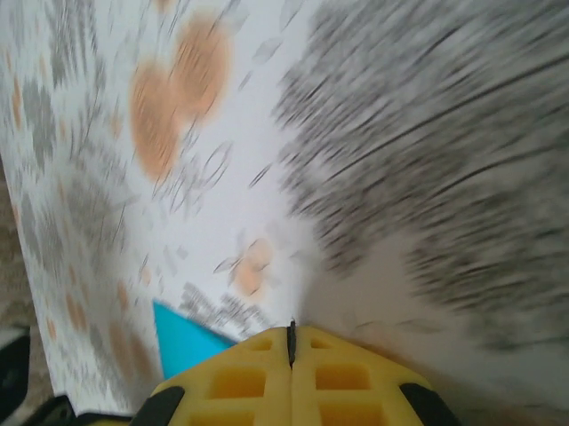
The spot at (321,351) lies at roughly 75 millimeters from the camera.
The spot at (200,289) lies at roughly 134 millimeters from the camera.
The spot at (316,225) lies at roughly 85 millimeters from the camera.
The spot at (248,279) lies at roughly 109 millimeters from the camera.
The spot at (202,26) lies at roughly 105 millimeters from the camera.
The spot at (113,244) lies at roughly 206 millimeters from the camera.
